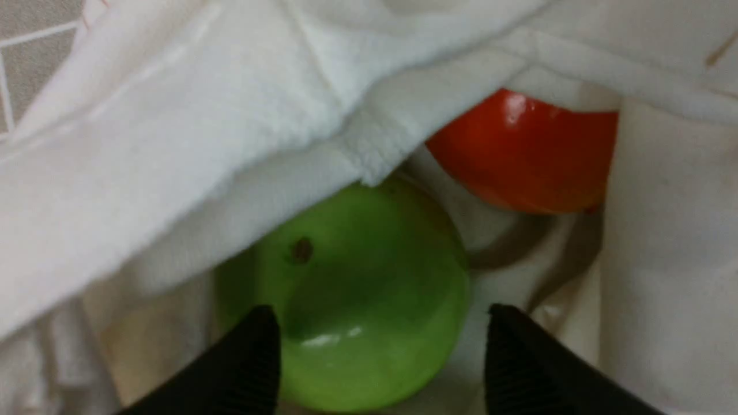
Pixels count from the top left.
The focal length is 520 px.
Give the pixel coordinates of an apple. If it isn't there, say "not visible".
x=357, y=288
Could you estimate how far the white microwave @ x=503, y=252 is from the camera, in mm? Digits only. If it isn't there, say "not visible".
not visible
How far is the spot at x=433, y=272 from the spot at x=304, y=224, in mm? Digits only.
35
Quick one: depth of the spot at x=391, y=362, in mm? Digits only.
129
